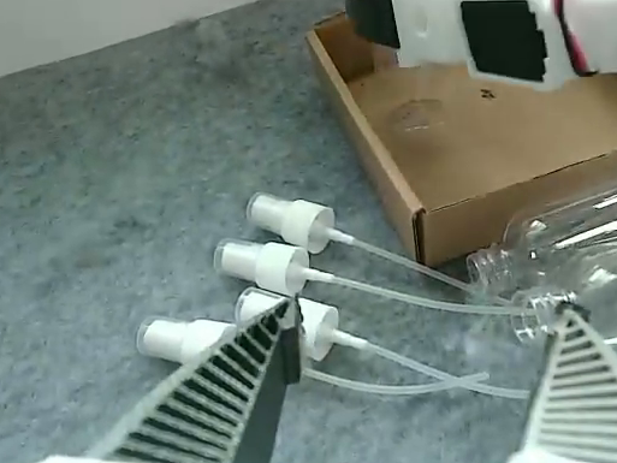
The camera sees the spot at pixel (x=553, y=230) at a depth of 23.7 cm.
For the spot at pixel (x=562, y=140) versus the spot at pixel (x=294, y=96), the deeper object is the spot at pixel (x=294, y=96).
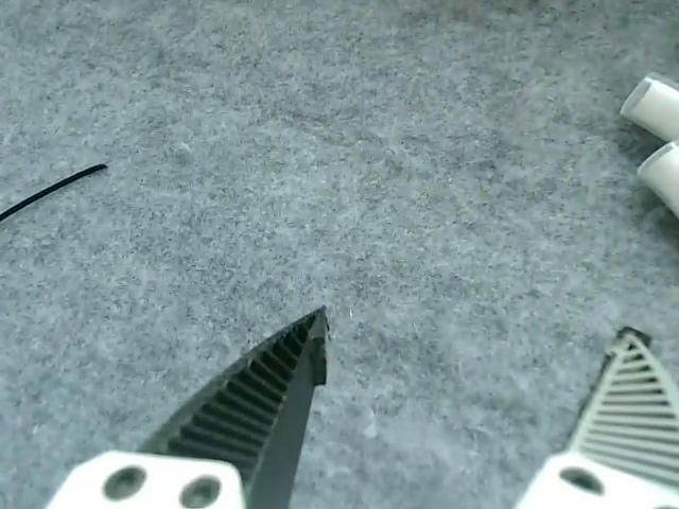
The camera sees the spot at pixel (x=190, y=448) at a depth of 8.5 cm.
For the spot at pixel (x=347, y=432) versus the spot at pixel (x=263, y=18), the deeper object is the spot at pixel (x=263, y=18).
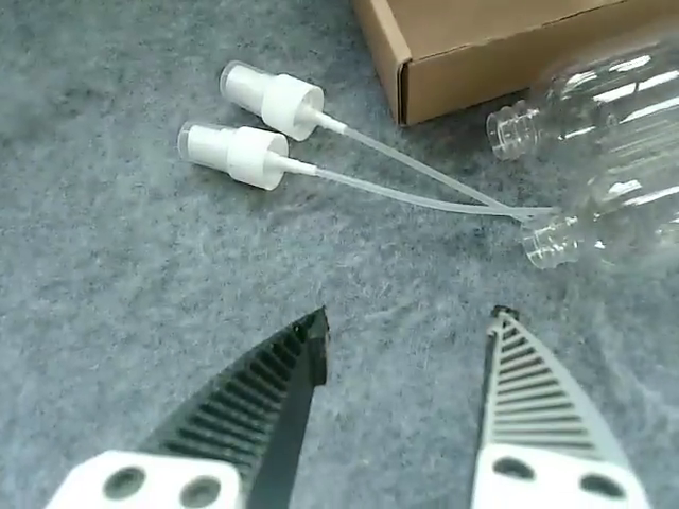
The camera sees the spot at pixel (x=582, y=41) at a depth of 17.1 cm.
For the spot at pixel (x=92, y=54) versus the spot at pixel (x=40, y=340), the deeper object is the spot at pixel (x=92, y=54).
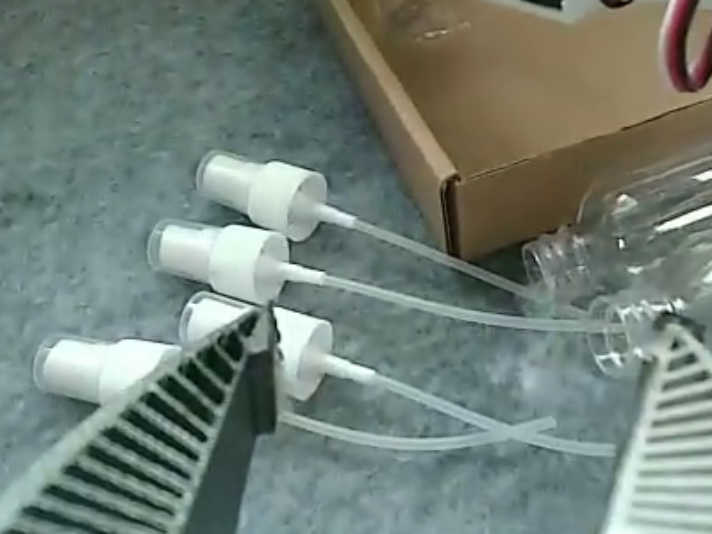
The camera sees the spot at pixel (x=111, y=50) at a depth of 33.0 cm.
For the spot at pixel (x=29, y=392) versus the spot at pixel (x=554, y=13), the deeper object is the spot at pixel (x=29, y=392).
